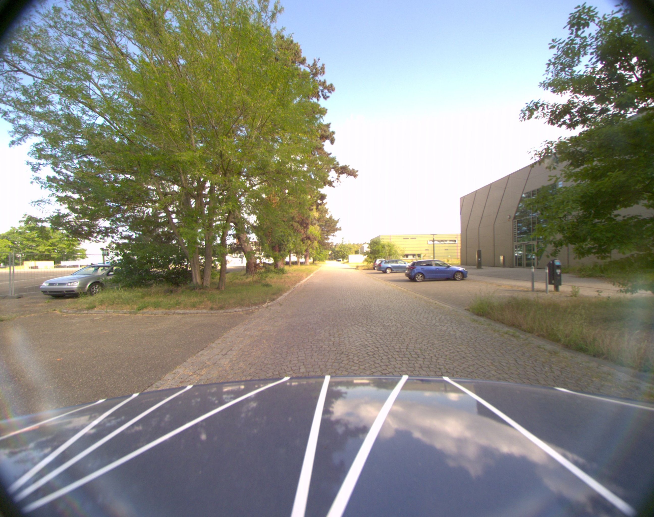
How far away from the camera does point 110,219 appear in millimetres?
8819

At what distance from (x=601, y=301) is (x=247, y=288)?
1379 centimetres

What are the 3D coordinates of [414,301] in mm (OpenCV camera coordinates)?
(3438, 1611, 9203)

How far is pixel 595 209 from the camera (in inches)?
200

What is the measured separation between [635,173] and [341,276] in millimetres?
17860

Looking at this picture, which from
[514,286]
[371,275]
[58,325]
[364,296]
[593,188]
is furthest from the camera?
[371,275]

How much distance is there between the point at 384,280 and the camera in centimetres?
1798

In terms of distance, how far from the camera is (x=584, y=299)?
8428 mm

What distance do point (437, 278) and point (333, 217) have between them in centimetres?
2667

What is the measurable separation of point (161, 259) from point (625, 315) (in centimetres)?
1457

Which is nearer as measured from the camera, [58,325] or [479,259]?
[58,325]

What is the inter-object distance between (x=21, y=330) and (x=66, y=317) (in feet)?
3.83

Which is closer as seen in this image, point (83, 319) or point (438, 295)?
point (83, 319)

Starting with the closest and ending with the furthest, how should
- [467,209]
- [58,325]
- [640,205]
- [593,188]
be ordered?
[593,188] → [640,205] → [58,325] → [467,209]

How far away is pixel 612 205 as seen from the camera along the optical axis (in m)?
4.45

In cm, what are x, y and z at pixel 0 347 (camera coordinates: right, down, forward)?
(-663, 175, 465)

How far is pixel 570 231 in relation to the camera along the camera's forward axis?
441cm

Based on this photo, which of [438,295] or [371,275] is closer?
[438,295]

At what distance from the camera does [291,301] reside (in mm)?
9794

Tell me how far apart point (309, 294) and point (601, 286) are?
1392 centimetres

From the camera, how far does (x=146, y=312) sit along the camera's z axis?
7.05 metres

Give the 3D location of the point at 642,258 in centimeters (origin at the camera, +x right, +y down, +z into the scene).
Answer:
(619, -5, 453)

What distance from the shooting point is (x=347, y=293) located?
11.1 m
